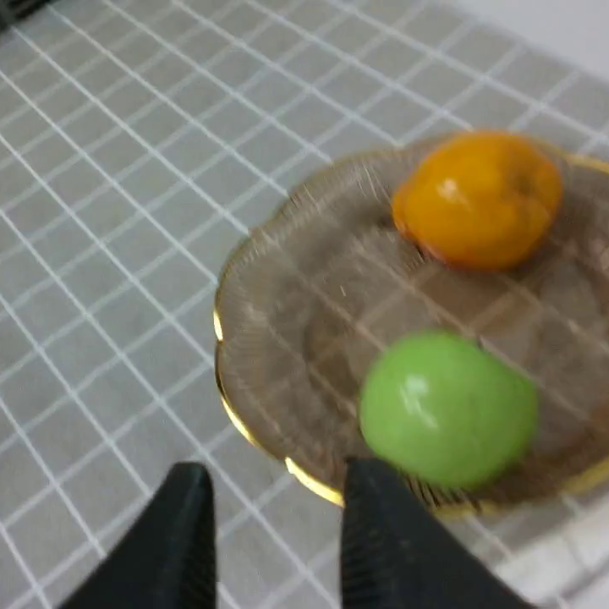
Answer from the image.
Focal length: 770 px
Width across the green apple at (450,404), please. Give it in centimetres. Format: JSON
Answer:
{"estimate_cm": 8}
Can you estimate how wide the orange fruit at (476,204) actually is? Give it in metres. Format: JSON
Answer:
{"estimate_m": 0.08}
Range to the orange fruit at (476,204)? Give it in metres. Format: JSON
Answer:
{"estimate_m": 0.40}
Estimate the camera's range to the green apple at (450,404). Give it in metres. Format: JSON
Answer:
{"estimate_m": 0.33}
